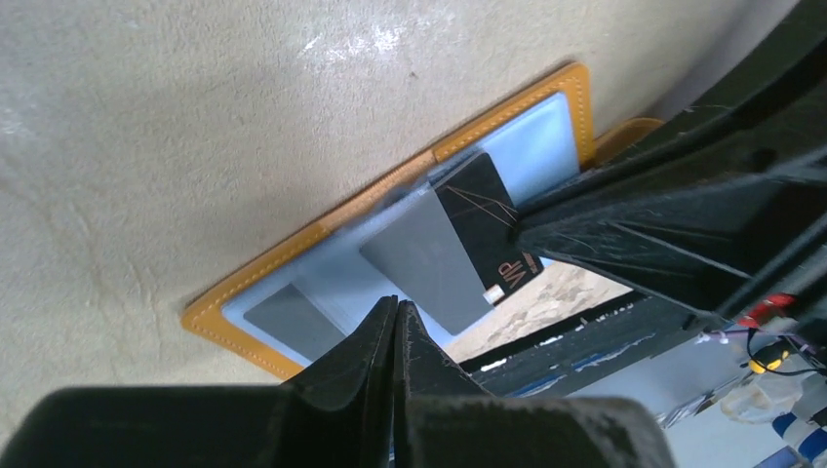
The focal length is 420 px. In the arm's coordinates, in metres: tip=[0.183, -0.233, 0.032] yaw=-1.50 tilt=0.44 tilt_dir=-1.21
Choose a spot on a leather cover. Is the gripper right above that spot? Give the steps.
Leather cover: at (205, 322)
Where the gripper would land: (380, 273)
Gap right in the picture ~ -0.063 m
Gap up in the picture ~ -0.003 m
Picture right, in the arm's axes = (cos(yaw), sin(yaw)) = (cos(-1.50), sin(-1.50)) = (0.071, -0.997)
Picture up, in the arm's axes = (-sin(yaw), cos(yaw)) = (0.997, 0.071)
Move = gap right * picture right + gap up * picture up = -0.063 * (0.071, -0.997) + (-0.003) * (0.997, 0.071) = (-0.007, 0.063) m
New position = tip + move = (0.183, -0.233) + (-0.007, 0.063) = (0.176, -0.170) m
Distance to move = sqrt((-0.007)**2 + 0.063**2) = 0.063 m
Lined up (within 0.02 m)? 0.063 >= 0.02, so no
